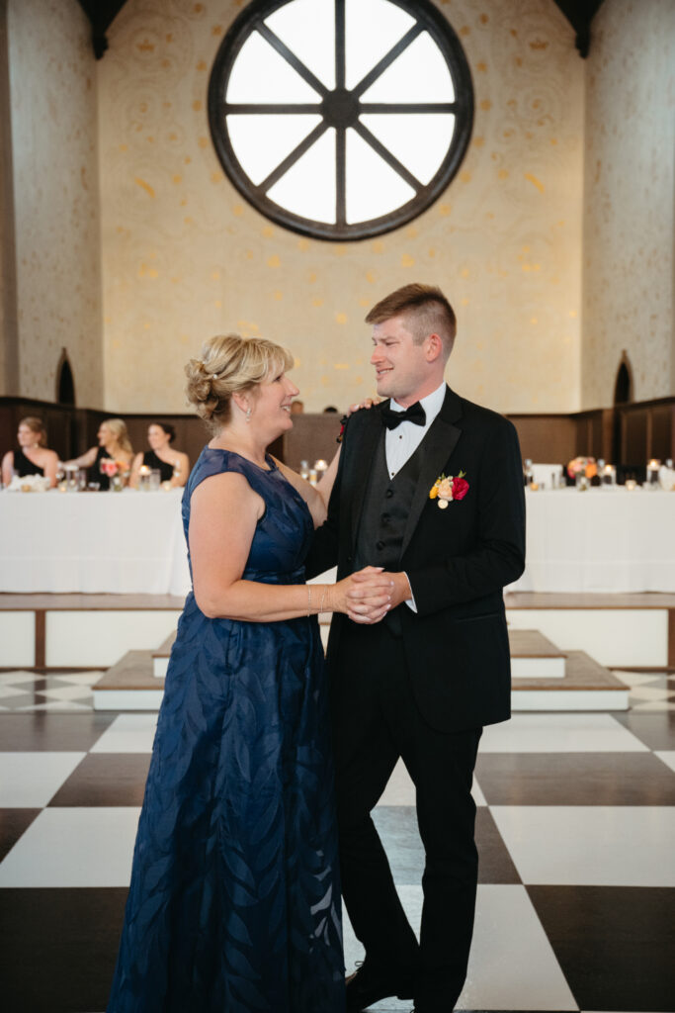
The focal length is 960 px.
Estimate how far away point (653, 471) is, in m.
6.586
